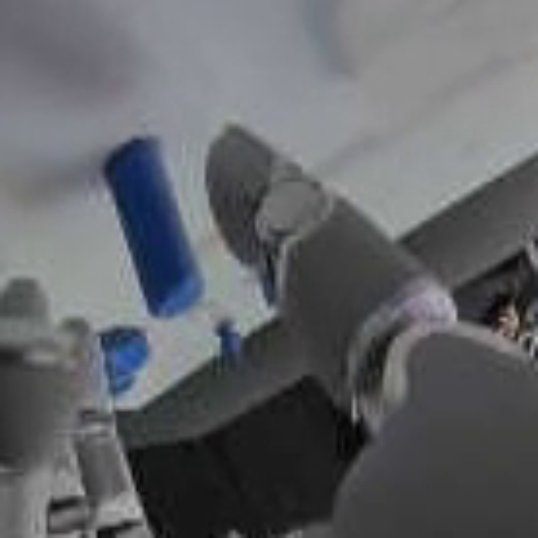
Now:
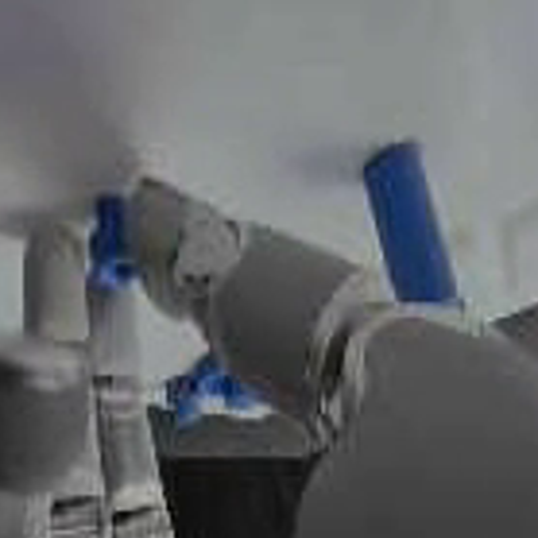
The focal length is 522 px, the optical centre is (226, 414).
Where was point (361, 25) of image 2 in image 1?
[56, 49]
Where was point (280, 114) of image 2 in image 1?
[11, 145]
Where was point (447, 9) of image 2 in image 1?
[142, 8]
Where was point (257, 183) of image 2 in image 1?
[17, 207]
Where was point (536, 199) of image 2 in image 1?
[334, 148]
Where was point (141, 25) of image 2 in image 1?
out of view
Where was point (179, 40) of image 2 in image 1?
out of view
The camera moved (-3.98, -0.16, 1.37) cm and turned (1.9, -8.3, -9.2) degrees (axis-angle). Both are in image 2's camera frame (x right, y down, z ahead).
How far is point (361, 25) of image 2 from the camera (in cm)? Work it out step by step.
Match in image 1: (56, 49)
Lens distortion: too large to triangulate
Depth by eye ≈ 9.4 cm
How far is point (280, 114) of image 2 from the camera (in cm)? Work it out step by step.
Match in image 1: (11, 145)
Lens distortion: too large to triangulate
Depth by eye ≈ 11.2 cm
